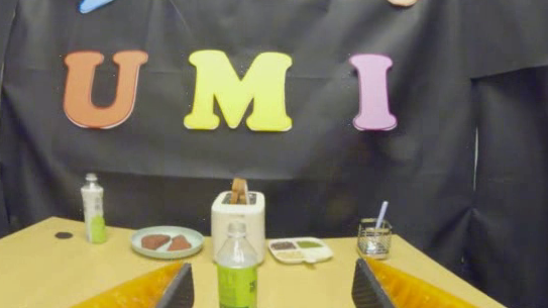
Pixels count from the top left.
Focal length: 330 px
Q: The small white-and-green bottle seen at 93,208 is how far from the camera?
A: approximately 74.4 cm
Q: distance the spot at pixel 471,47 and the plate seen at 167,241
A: approximately 131.5 cm
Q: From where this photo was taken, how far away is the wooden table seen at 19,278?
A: approximately 44.4 cm
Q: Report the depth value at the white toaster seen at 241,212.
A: approximately 73.5 cm
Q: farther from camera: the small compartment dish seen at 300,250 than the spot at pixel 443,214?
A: nope
